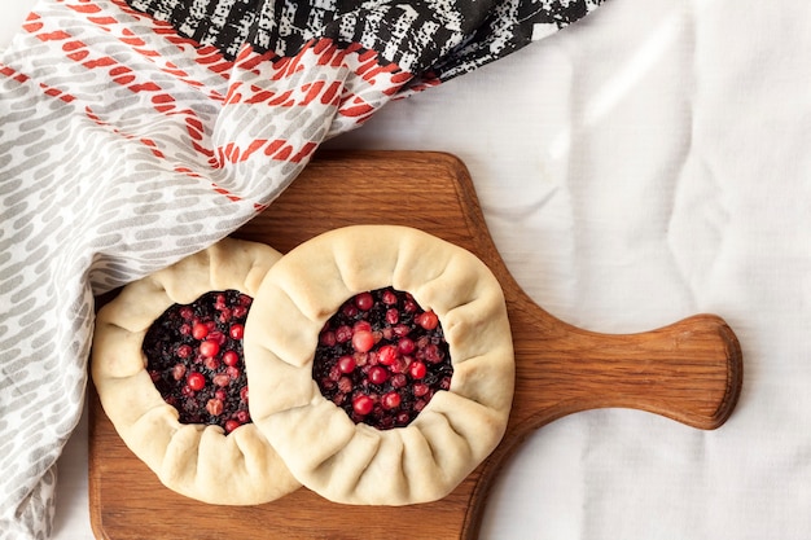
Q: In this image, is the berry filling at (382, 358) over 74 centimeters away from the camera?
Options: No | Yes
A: No
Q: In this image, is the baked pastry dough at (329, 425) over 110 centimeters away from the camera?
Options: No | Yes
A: No
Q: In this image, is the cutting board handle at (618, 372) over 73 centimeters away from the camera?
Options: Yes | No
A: No
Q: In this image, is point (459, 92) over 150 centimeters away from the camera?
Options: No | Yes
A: No
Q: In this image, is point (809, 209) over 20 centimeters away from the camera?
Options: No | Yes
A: Yes
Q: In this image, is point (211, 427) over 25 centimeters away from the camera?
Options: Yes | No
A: Yes
